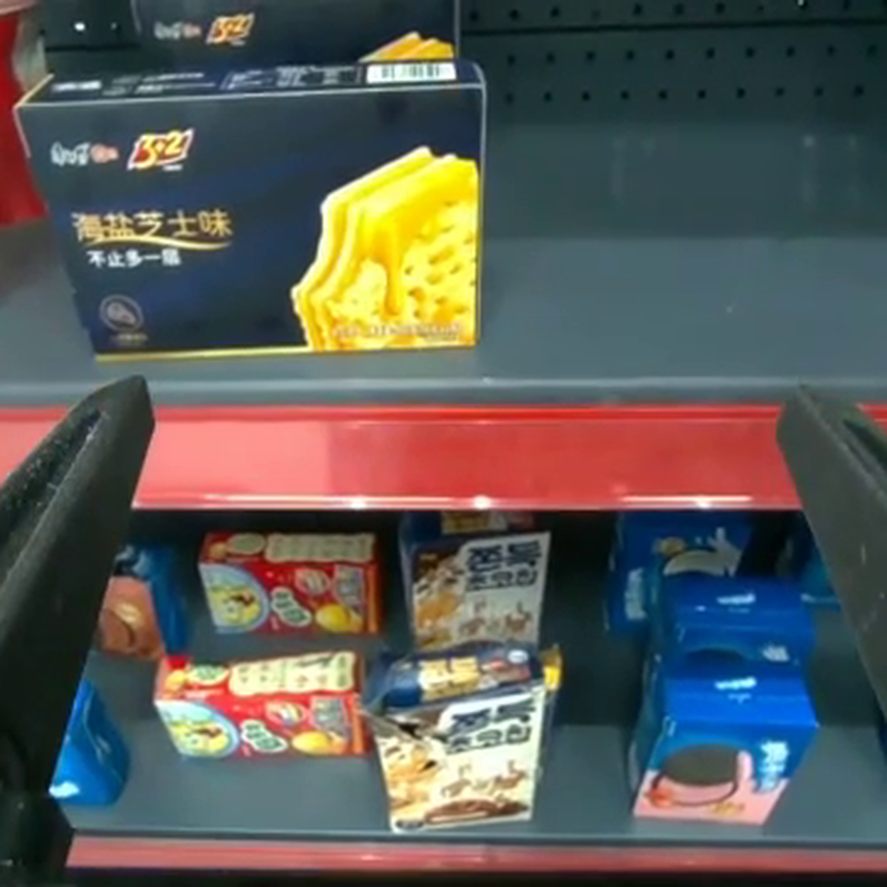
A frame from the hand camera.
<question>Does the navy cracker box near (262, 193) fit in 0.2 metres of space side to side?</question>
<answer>yes</answer>
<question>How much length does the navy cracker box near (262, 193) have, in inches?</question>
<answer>approximately 6.2 inches</answer>
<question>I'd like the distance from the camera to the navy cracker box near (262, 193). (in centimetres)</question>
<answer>approximately 28.6 centimetres</answer>
